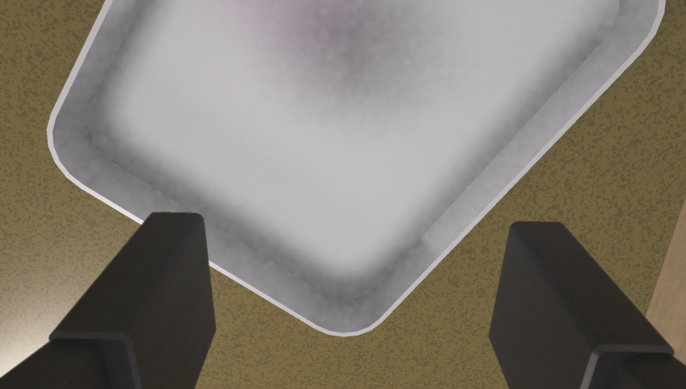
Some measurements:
How far are you from the tray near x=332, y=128? Measure from the fingertips. I need it in m. Digits only.
=> 0.124
